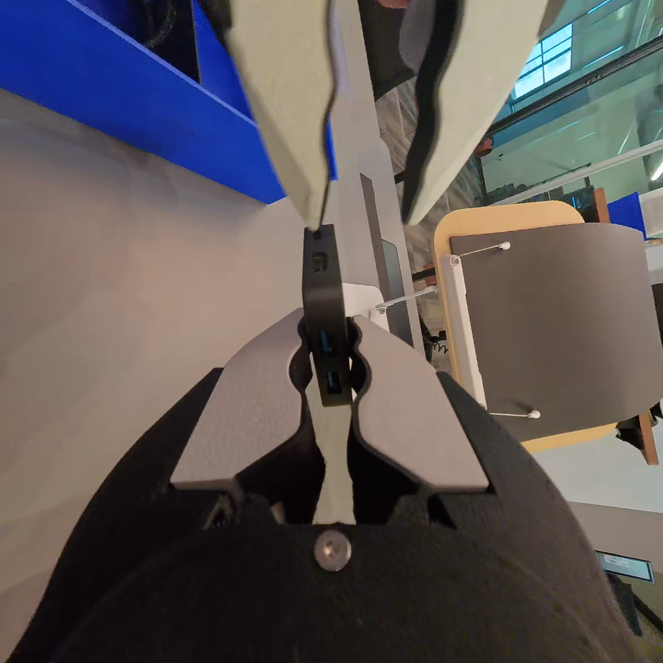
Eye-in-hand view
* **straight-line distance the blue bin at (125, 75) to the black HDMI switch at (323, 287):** 22.5 cm.
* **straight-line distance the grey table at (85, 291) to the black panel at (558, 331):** 53.8 cm.
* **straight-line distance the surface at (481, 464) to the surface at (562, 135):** 696.2 cm.
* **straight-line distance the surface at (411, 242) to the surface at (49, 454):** 288.6 cm.
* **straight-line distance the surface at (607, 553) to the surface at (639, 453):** 186.4 cm.
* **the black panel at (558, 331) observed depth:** 42.6 cm.
